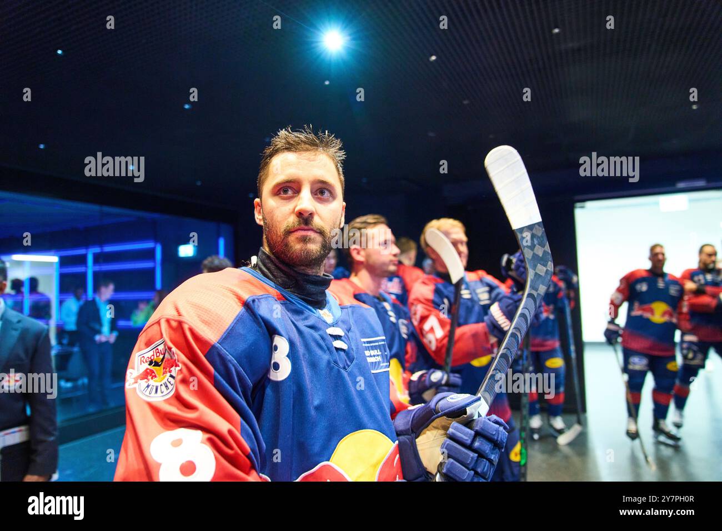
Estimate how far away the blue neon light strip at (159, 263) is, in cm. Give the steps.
Endpoints: (158, 242), (158, 289)
Real size ≈ 31.2 cm
Size in pixels = 289 - 242 = 47 px
Focal length ≈ 390 px
Distance from the camera = focal length × real size / size in pixels = 390 × 31.2 / 47 = 258.9 cm
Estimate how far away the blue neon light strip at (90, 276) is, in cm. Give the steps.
Endpoints: (90, 250), (90, 297)
Real size ≈ 39.0 cm
Size in pixels = 297 - 250 = 47 px
Distance from the camera = focal length × real size / size in pixels = 390 × 39.0 / 47 = 323.6 cm
